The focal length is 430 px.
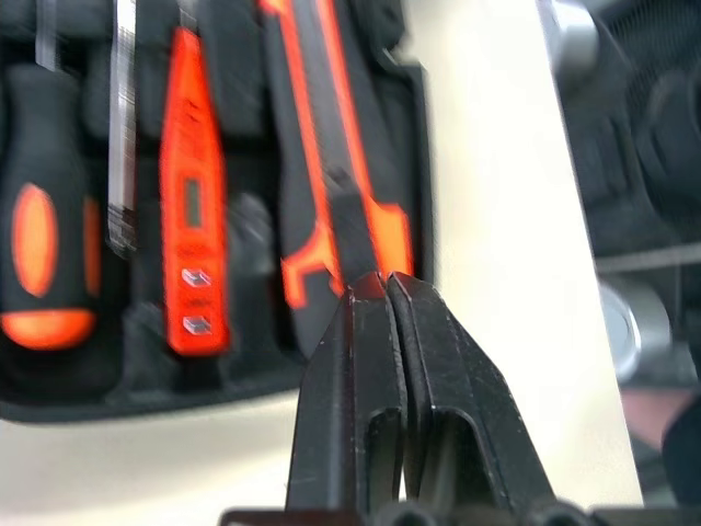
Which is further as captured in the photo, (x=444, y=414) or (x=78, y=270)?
(x=78, y=270)

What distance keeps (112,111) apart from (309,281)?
3.16 inches

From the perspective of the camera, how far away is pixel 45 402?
0.112 meters

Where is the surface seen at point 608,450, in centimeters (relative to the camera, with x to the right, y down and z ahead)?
(10.2, 7.2, 16.6)

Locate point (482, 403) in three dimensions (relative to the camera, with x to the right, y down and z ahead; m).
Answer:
(0.019, 0.019, 0.060)

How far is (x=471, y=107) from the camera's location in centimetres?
18.0

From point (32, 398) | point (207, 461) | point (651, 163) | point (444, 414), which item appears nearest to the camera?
point (444, 414)

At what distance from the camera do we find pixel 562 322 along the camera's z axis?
17.2 cm

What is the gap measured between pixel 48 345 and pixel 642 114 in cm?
37.6

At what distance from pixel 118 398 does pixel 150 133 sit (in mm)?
80

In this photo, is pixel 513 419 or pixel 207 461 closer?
pixel 513 419

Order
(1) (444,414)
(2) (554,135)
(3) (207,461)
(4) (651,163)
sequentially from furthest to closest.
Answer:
(4) (651,163), (2) (554,135), (3) (207,461), (1) (444,414)

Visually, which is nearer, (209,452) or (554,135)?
(209,452)

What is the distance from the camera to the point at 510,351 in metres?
0.166

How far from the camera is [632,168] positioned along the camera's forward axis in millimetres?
306

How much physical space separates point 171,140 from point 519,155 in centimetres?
13.6

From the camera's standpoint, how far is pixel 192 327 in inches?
4.82

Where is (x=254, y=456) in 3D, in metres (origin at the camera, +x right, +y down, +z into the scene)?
(-0.029, 0.061, 0.138)

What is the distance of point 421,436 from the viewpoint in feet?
0.199

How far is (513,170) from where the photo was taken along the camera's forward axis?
179 mm

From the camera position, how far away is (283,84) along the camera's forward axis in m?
0.134

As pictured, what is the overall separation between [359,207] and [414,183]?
0.025 metres
